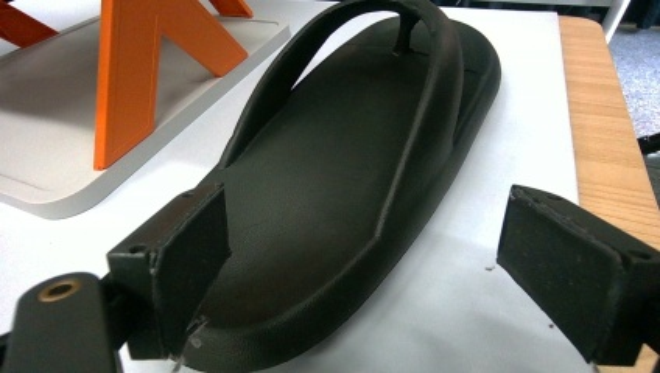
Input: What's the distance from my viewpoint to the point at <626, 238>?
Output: 6.8 cm
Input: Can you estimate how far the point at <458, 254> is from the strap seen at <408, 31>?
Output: 16.8 cm
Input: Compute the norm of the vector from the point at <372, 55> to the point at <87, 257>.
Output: 21.1 cm
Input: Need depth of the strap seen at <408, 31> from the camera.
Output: 24.0 cm
